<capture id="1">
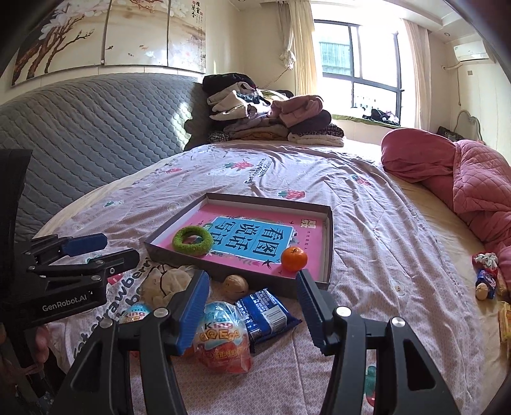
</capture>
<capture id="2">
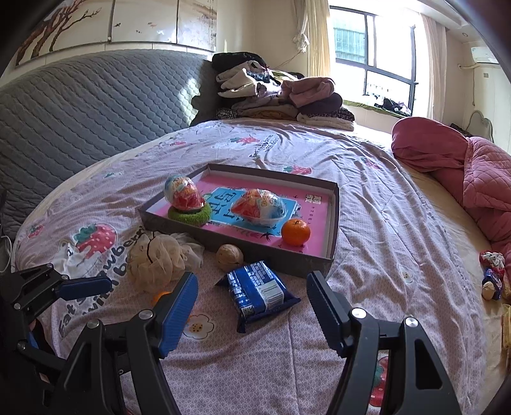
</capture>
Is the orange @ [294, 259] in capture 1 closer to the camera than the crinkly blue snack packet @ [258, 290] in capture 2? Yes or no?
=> no
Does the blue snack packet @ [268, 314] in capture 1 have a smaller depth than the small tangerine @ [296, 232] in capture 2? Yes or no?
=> yes
